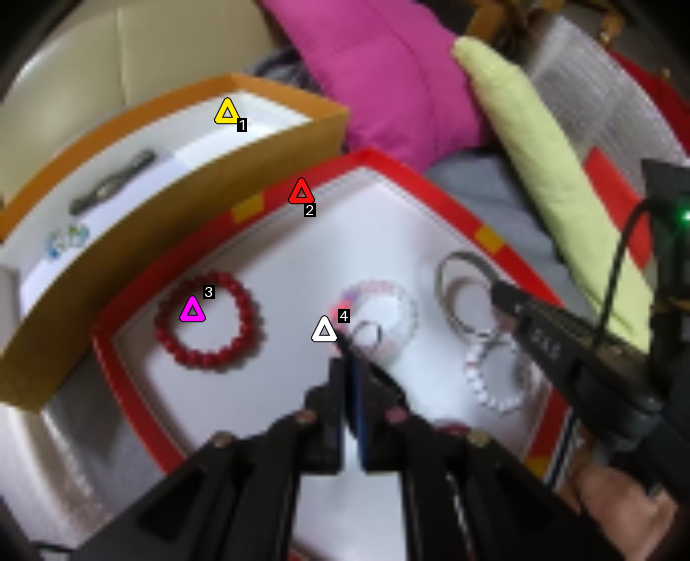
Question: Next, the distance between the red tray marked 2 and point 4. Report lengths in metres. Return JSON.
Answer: {"value_m": 0.109}

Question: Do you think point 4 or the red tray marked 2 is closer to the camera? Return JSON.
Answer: {"value": "point 4"}

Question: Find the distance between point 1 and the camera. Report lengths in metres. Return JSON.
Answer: {"value_m": 0.229}

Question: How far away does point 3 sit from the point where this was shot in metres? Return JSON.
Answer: {"value_m": 0.142}

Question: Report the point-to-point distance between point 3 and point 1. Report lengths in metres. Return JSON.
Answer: {"value_m": 0.243}

